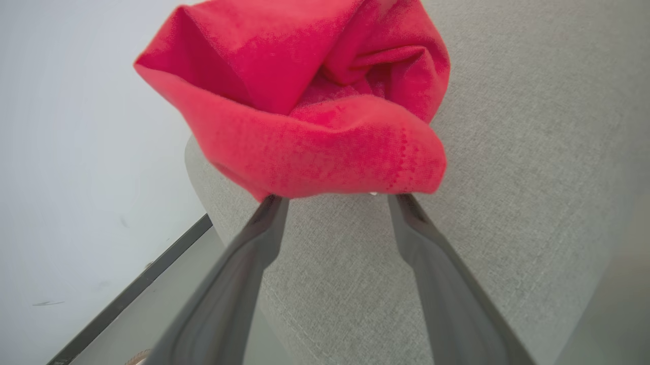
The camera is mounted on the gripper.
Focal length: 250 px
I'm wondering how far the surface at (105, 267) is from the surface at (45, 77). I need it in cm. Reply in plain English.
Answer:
Straight-line distance, the surface at (45, 77) to the surface at (105, 267): 50.6 cm.
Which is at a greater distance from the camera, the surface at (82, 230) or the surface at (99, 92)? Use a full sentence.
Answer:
For the surface at (82, 230) versus the surface at (99, 92), the deeper object is the surface at (82, 230).
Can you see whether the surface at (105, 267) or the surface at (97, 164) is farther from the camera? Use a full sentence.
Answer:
Ranking the surface at (105, 267) and the surface at (97, 164) by depth, the farther comes out as the surface at (105, 267).
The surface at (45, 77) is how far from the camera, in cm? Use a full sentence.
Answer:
Measured from the camera, the surface at (45, 77) is 43.4 cm away.
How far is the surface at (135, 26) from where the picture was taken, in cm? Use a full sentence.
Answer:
The camera is separated from the surface at (135, 26) by 47.8 cm.
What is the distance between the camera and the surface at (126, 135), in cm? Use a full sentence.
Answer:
The estimated depth of the surface at (126, 135) from the camera is 56.8 cm.
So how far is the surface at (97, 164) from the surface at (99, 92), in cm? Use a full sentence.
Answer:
As the crow flies, the surface at (97, 164) to the surface at (99, 92) is 16.7 cm.
